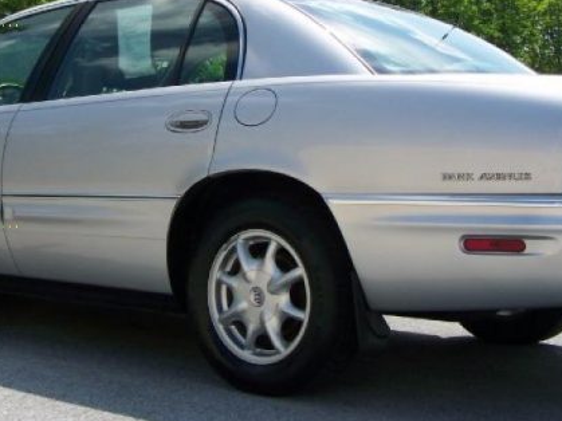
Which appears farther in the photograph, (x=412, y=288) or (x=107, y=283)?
(x=107, y=283)

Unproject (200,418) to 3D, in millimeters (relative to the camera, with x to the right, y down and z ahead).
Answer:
(-283, 731, 4132)

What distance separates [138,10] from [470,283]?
2094 mm

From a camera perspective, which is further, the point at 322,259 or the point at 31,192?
the point at 31,192

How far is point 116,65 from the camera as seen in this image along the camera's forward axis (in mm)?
5111

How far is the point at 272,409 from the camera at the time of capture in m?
4.25

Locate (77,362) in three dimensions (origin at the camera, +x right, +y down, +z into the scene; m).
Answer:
(-0.88, 0.66, 5.08)

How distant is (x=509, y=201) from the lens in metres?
3.83

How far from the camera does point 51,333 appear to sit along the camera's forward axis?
19.0 ft

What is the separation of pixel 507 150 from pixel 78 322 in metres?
3.01

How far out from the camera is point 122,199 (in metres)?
4.76

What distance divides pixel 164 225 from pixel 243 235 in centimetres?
39

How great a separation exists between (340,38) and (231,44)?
0.48 m

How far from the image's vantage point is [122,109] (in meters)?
4.84

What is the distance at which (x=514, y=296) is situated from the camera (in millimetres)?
3899

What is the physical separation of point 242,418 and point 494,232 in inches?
43.3

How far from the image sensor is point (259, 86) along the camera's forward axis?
4447mm

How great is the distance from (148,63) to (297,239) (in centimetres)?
122

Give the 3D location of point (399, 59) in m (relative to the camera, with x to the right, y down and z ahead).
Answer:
(0.45, -0.58, 4.45)

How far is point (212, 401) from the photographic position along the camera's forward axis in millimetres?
4386
